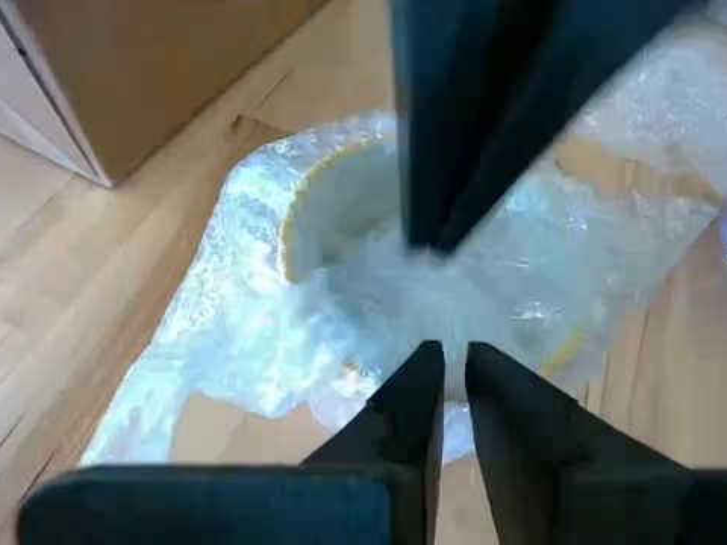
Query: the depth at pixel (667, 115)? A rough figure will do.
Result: 33 cm.
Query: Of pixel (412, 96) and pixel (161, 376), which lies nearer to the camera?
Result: Pixel (412, 96).
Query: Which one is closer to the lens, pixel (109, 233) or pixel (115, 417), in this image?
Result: Pixel (115, 417).
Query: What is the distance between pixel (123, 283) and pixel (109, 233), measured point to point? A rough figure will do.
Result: 3 cm.
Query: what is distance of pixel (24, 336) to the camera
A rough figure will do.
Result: 22 cm.
